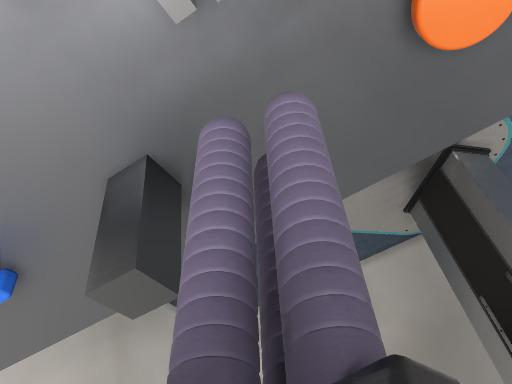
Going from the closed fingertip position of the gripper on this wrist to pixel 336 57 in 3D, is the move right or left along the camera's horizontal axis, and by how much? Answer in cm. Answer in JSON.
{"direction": "right", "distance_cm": 6.4}

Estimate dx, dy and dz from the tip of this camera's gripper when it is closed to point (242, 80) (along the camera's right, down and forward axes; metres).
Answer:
(-0.014, -0.073, 0.199)

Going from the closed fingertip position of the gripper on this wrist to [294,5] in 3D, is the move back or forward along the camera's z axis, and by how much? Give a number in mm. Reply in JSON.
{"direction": "forward", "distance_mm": 162}

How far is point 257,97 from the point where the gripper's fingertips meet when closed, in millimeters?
221

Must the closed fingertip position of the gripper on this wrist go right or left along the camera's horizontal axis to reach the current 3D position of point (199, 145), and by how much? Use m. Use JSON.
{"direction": "left", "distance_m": 0.020}

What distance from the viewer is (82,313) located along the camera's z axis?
0.546 m

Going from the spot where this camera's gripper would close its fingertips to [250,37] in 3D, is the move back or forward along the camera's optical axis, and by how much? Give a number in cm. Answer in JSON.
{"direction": "forward", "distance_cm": 17.5}

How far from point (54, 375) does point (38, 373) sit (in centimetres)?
5.5

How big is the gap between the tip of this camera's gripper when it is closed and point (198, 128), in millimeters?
236

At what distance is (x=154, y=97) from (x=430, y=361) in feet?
5.056

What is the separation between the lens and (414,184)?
3.890 feet

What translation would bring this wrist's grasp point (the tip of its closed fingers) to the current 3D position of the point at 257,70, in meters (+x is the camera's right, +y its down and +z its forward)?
(-0.001, -0.080, 0.195)

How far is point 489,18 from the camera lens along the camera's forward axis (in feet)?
0.960

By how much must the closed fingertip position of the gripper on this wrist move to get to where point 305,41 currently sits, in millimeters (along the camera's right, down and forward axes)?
(37, -99, 183)

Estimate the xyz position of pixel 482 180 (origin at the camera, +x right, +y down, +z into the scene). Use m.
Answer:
(0.567, -0.029, 1.011)

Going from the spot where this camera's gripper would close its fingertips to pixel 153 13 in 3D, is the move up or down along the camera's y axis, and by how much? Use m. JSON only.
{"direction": "up", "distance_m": 0.109}

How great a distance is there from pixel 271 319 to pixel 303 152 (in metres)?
0.040

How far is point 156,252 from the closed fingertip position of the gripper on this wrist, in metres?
0.206

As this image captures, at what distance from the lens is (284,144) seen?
10.3 centimetres

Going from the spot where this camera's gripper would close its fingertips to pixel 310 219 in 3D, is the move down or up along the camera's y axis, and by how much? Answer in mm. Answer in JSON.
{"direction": "down", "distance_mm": 26}
